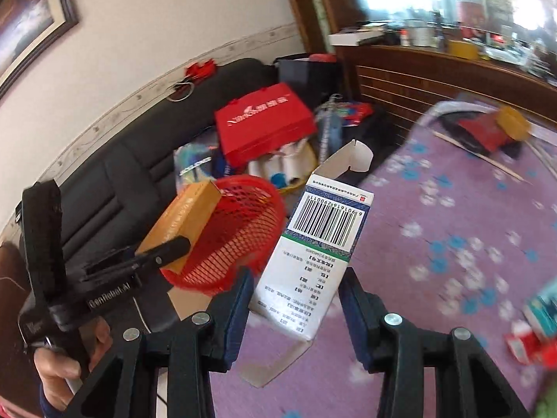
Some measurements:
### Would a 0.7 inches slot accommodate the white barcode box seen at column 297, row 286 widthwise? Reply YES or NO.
NO.

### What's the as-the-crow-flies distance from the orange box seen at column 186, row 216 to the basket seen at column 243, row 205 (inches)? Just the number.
7.0

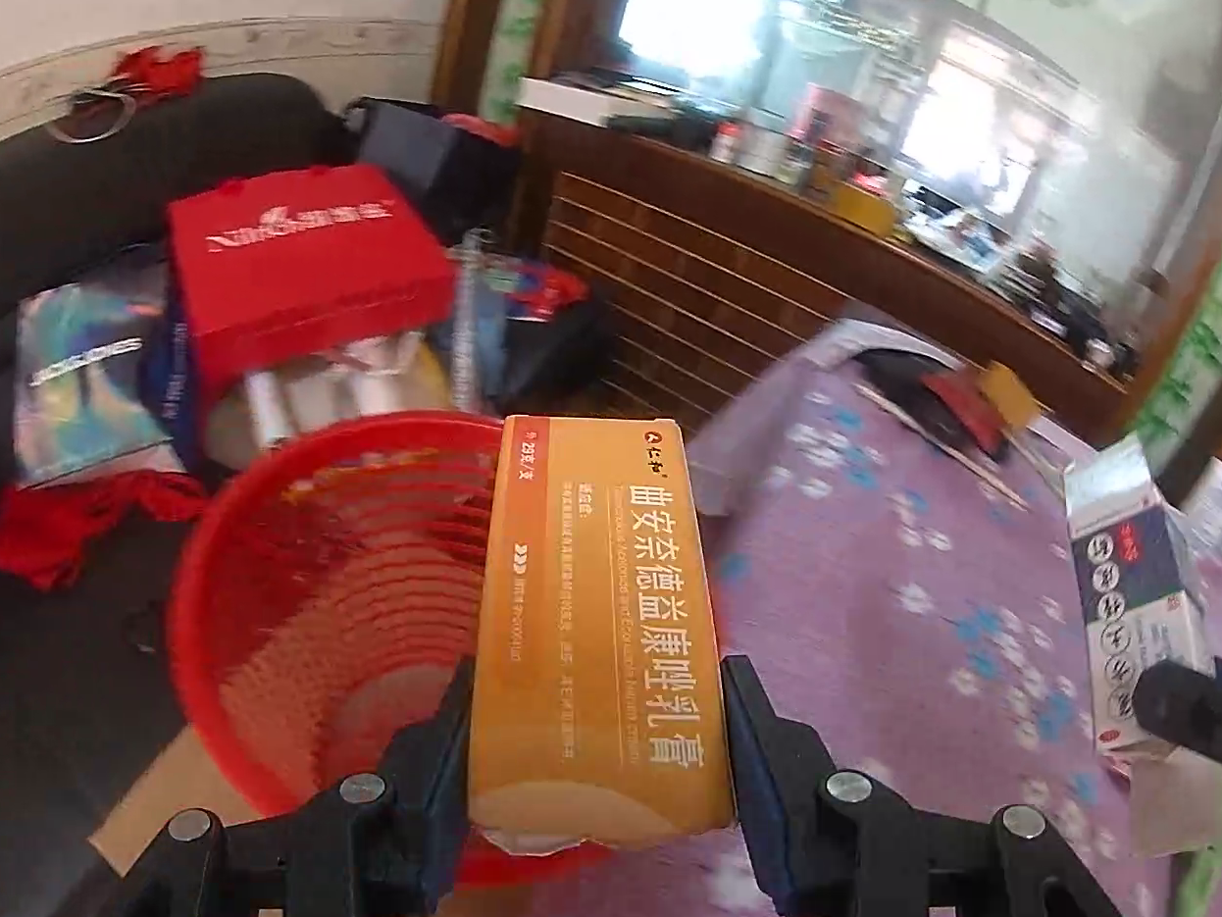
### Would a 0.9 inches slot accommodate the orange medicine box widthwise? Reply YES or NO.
NO.

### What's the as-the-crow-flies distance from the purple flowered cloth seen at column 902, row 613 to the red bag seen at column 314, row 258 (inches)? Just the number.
28.7

